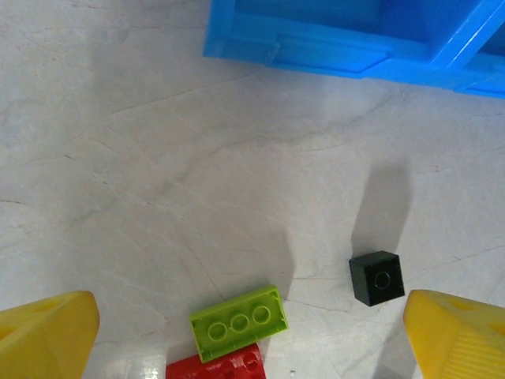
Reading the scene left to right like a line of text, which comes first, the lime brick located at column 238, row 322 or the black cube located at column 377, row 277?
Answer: the lime brick
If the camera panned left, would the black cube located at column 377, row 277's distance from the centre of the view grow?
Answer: yes
